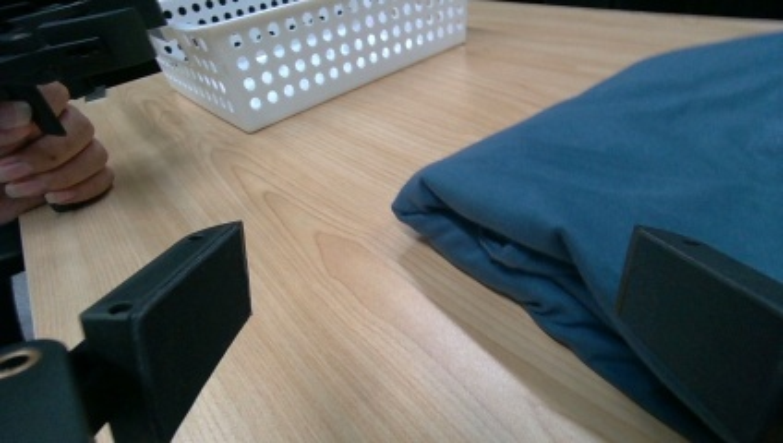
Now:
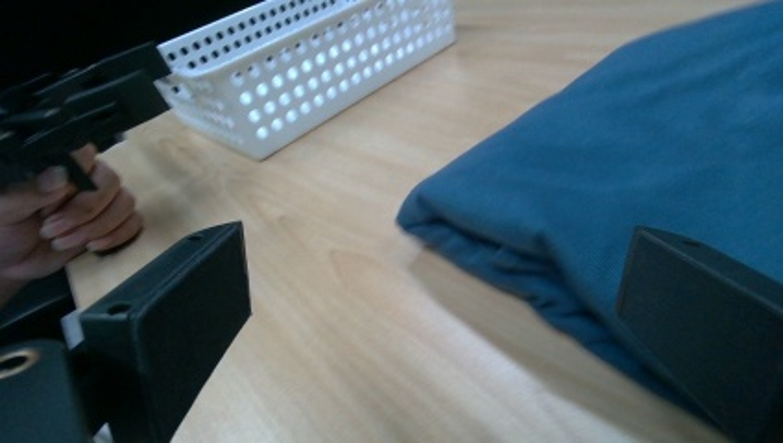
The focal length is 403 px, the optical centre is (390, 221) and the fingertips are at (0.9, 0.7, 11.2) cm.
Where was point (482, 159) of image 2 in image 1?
[493, 151]
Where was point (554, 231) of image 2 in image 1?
[572, 230]
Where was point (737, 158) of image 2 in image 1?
[763, 180]
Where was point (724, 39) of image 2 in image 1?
[752, 61]
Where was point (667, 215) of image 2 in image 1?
[691, 228]
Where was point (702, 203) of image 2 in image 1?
[728, 221]
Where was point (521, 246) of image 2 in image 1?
[533, 243]
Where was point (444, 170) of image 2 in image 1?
[451, 157]
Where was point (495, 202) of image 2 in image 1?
[508, 193]
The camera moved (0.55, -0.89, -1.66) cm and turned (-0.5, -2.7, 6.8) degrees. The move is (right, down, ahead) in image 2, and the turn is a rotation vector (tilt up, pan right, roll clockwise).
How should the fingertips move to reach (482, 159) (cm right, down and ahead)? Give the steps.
Match in image 1: (493, 151)
Lens distortion: small
With the camera's turn undone = (493, 151) rotated by (0.5, 2.7, -6.8) degrees = (504, 133)
Shift in y = 133 - 159 = -26 px
Pixels from centre = 133 - 221 = -88 px
Depth = (focal length · move down - pixels from centre · move ahead) / shift = (403 · (-0.89) - (-88) · (-1.66)) / (-26) = (-358.67 - 146.08) / (-26) = -504.75 / (-26) = 19.4 cm
Right of the camera = (x - centre x) · depth / focal length = (482 - 390) · 19.4 / 403 = 4.4 cm
Down from the camera = (y - centre y) · depth / focal length = (159 - 221) · 19.4 / 403 = -3.0 cm
Offset = (right, down, depth) - fingertips = (4.4, -3.0, 19.4) - (0.9, 0.7, 11.2) = (3.5, -3.7, 8.2) cm
Would the fingertips close on that exact spot? no
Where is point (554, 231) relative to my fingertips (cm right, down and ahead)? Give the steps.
Match in image 1: (572, 230)
Lens distortion: small
With the camera's turn undone = (572, 230) rotated by (0.5, 2.7, -6.8) degrees = (595, 203)
Shift in x = 595 - 554 = 41 px
Pixels from centre = 595 - 390 = 205 px
Depth = (focal length · move right - pixels from centre · move ahead) / shift = (403 · 0.55 - 205 · (-1.66)) / 41 = (221.65 - (-340.3)) / 41 = 561.95 / 41 = 13.7 cm
Right of the camera = (x - centre x) · depth / focal length = (554 - 390) · 13.7 / 403 = 5.6 cm
Down from the camera = (y - centre y) · depth / focal length = (231 - 221) · 13.7 / 403 = 0.3 cm
Offset = (right, down, depth) - fingertips = (5.6, 0.3, 13.7) - (0.9, 0.7, 11.2) = (4.7, -0.4, 2.5) cm
Would the fingertips close on that exact spot? no
